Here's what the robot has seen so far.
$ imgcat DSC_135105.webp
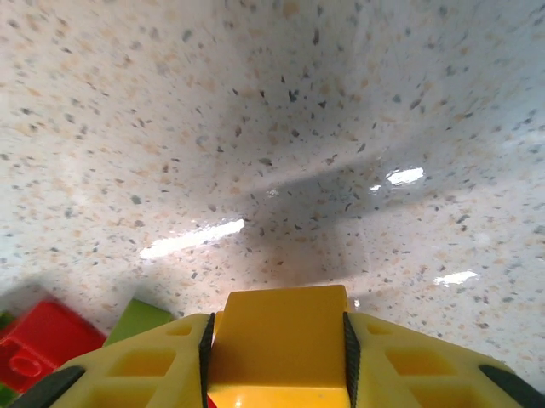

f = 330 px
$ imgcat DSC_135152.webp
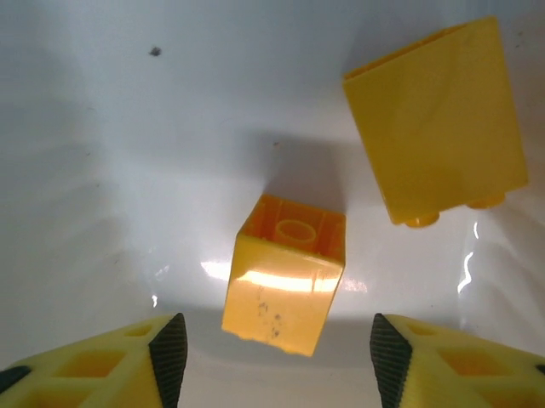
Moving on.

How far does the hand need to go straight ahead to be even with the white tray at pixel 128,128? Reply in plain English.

The white tray at pixel 128,128: 5 cm.

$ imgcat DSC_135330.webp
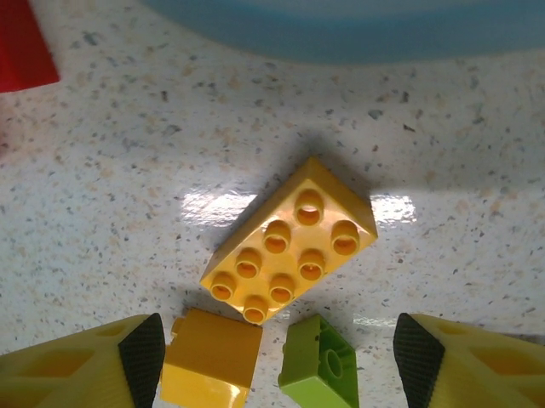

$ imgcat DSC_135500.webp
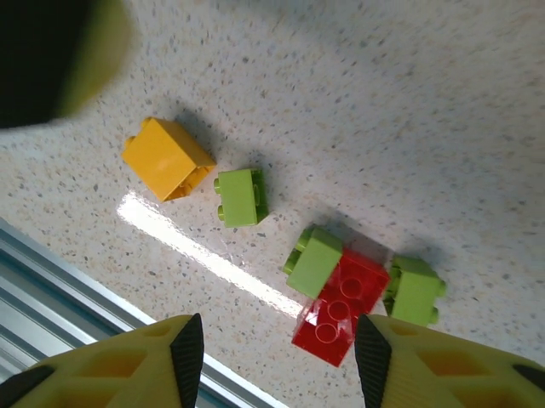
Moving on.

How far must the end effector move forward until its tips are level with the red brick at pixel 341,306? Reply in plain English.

That'd be 8 cm.

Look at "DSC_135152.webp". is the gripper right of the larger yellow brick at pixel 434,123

nope

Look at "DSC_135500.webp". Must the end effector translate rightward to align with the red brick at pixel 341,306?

yep

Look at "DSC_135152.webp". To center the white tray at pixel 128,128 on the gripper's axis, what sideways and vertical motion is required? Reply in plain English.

Move the gripper 5 cm left and 4 cm up.

